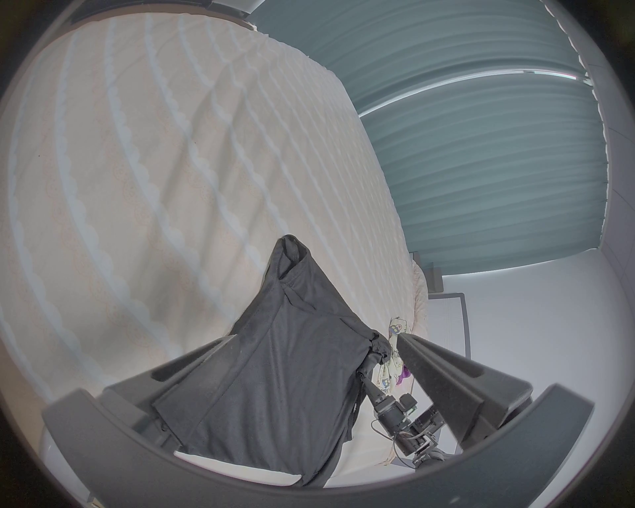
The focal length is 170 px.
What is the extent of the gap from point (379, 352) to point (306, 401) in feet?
1.010

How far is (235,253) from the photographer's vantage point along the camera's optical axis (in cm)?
20.5

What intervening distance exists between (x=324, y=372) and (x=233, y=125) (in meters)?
0.470

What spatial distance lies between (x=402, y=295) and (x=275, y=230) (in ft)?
2.965

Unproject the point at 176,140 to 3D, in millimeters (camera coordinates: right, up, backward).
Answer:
(-170, 137, -146)

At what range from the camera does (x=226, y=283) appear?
0.622 ft

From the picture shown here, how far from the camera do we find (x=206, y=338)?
158mm

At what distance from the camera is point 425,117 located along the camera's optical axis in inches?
36.04

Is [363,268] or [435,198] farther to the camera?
[435,198]

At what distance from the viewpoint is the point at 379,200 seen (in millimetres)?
807

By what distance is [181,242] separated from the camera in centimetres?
15.2

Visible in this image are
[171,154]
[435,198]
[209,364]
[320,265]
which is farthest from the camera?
[435,198]

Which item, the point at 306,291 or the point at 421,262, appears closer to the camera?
the point at 306,291

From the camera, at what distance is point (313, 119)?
0.418m

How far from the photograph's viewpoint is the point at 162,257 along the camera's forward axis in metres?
0.135

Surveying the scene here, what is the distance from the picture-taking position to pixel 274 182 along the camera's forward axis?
0.274 meters

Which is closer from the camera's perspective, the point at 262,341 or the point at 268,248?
the point at 262,341

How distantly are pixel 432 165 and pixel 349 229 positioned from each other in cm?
122.3

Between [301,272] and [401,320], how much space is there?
1.966 ft

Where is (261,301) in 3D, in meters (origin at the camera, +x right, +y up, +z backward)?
(-0.074, -0.062, -0.215)

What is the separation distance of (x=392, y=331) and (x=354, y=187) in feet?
1.935

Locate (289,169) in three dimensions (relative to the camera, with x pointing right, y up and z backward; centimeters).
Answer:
(-5.4, 16.1, -30.7)

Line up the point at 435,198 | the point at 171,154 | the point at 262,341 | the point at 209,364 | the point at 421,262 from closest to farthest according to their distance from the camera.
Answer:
1. the point at 209,364
2. the point at 171,154
3. the point at 262,341
4. the point at 435,198
5. the point at 421,262
